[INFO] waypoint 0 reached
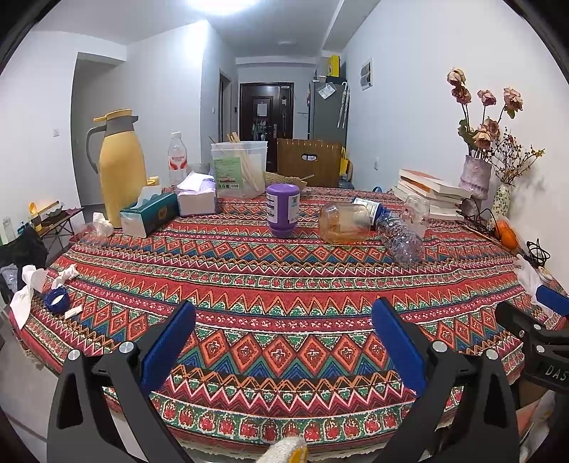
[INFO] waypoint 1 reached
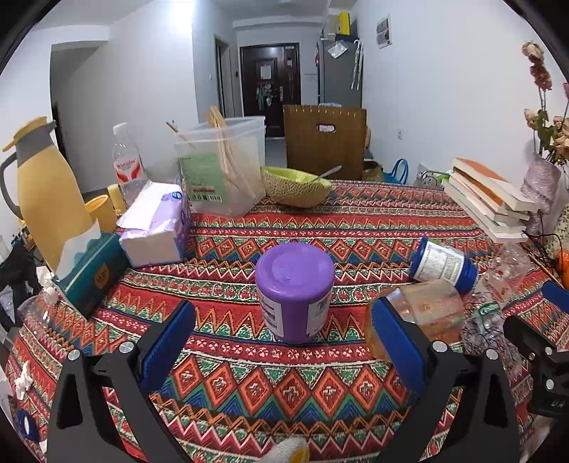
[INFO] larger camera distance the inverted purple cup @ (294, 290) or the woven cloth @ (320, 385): The woven cloth
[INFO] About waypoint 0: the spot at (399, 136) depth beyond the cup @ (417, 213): 98.6 cm
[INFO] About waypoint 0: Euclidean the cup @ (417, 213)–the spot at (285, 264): 30.7 cm
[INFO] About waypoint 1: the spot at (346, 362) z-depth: 18.9 cm
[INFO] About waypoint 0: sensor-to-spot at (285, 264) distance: 35.5 cm
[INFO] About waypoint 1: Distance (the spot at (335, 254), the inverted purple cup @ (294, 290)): 18.6 cm
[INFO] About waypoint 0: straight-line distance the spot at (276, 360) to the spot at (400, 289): 21.5 cm
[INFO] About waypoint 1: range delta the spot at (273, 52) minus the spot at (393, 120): 159.4 cm
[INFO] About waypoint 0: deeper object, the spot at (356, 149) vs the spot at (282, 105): The spot at (282, 105)
